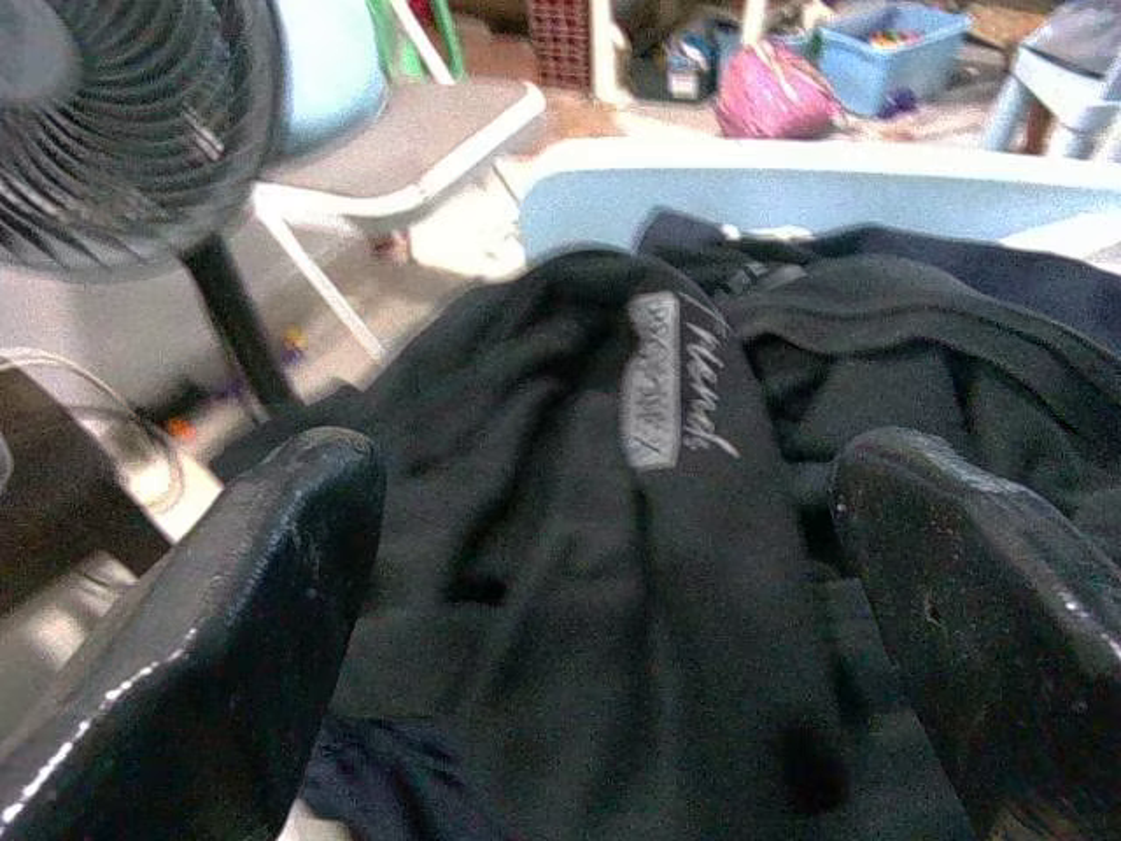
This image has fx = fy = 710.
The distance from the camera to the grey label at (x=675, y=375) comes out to two hundred fourteen millimetres.
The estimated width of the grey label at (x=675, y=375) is eighteen millimetres.
